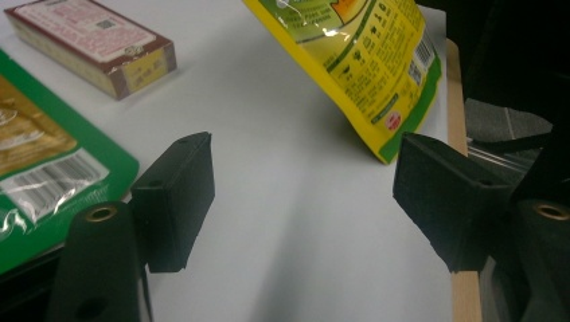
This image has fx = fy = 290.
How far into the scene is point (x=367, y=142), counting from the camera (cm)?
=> ~19.6 cm.
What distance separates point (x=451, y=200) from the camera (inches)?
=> ~3.1 in.
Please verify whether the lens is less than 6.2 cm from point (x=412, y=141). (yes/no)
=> No.
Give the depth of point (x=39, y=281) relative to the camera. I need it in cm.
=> ~6.3 cm.
